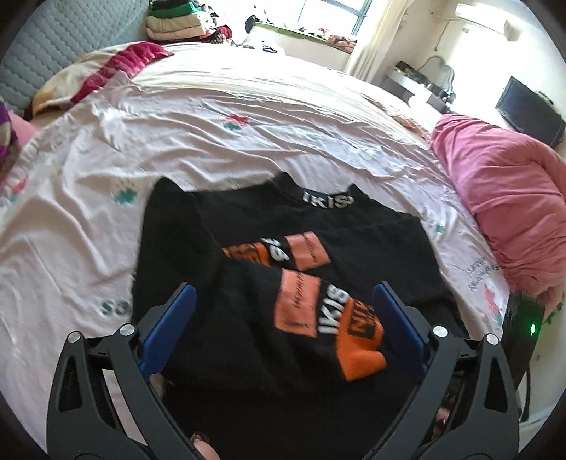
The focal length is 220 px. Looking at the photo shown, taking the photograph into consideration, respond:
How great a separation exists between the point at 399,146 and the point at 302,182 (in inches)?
17.49

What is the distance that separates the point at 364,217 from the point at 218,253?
24.2cm

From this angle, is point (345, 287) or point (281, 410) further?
point (345, 287)

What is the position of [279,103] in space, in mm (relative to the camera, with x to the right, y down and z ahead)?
(-8, -324, 513)

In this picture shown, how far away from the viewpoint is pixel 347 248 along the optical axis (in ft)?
0.93

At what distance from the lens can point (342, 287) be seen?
24.2cm

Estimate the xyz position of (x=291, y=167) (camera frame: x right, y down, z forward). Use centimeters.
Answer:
(1.5, -10.0, 37.1)

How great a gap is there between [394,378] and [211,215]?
290 mm

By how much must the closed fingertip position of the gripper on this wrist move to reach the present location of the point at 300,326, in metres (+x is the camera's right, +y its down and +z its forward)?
(0.016, 0.055, 0.048)

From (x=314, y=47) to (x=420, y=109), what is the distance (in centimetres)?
148.6

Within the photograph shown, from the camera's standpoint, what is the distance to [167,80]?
1.676 feet

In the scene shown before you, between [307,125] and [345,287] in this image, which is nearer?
[345,287]

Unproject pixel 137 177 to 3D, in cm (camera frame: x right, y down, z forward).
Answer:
(-20.3, -6.7, 25.1)

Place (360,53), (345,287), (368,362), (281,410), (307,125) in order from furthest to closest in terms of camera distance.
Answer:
(360,53), (307,125), (345,287), (368,362), (281,410)

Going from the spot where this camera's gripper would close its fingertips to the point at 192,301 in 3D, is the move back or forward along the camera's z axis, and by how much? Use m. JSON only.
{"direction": "back", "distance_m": 0.025}

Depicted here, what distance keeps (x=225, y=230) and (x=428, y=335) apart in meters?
0.22

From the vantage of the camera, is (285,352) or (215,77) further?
(215,77)

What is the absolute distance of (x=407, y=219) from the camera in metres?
0.35

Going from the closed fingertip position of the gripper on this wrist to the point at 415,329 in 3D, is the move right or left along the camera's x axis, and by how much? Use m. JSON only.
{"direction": "right", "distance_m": 0.053}

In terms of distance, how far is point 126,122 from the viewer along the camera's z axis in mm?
330

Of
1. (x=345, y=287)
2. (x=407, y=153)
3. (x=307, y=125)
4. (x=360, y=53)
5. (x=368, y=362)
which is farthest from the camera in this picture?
(x=360, y=53)

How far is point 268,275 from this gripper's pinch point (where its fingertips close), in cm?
8.4

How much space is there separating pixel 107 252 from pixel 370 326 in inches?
11.93

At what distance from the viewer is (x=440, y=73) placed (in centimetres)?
190.3

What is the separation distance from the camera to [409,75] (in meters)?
2.08

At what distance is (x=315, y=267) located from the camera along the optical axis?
25.4cm

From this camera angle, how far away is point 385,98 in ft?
3.85
